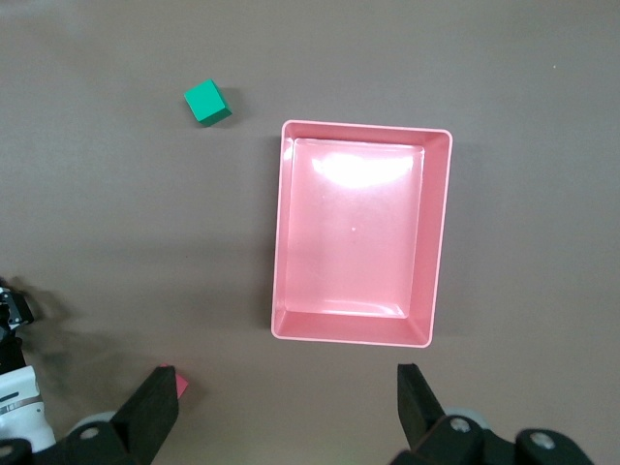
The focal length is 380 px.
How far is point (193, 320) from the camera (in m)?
0.66
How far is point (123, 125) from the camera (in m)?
0.62
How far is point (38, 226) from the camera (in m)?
0.65
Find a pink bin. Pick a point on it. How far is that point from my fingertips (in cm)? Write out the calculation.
Where the fingertips would meet: pixel (287, 370), depth ~ 16.4 cm
Pink bin: pixel (281, 233), depth ~ 57.5 cm
Forward = object depth - fingertip depth = 57.5 - 16.4 = 41.1 cm
Right of the fingertips ~ -3.6 cm
Down from the fingertips ~ -6.0 cm
Total distance = sqrt(forward**2 + right**2 + down**2) = sqrt(41.1**2 + (-3.6)**2 + (-6.0)**2) = 41.7 cm
